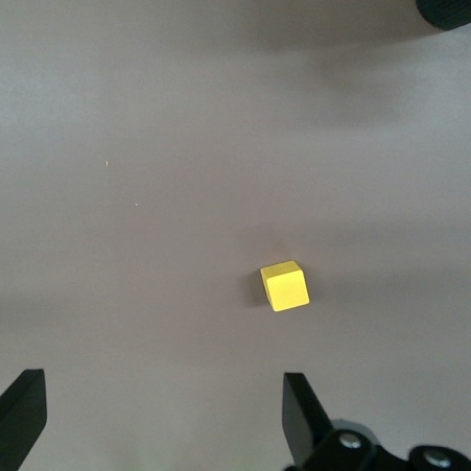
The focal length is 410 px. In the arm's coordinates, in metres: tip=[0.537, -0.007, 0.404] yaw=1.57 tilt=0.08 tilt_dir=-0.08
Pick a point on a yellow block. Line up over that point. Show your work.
Yellow block: at (283, 280)
Where the gripper would land: (185, 223)
Gap right in the image: about 0.126 m
Gap up in the image: about -0.069 m
Image right, in the arm's axes = (cos(yaw), sin(yaw)) = (cos(1.57), sin(1.57)) = (0.001, 1.000)
Image up, in the arm's axes = (-sin(yaw), cos(yaw)) = (-1.000, 0.001)
Move = gap right * image right + gap up * image up = 0.126 * (0.001, 1.000) + (-0.069) * (-1.000, 0.001) = (0.069, 0.126) m
Target = tip + move = (0.537, -0.007) + (0.069, 0.126) = (0.606, 0.119) m
Distance to move = sqrt(0.069^2 + 0.126^2) = 0.144 m
Lined up to begin with (within 0.02 m)? 0.144 >= 0.02, so no
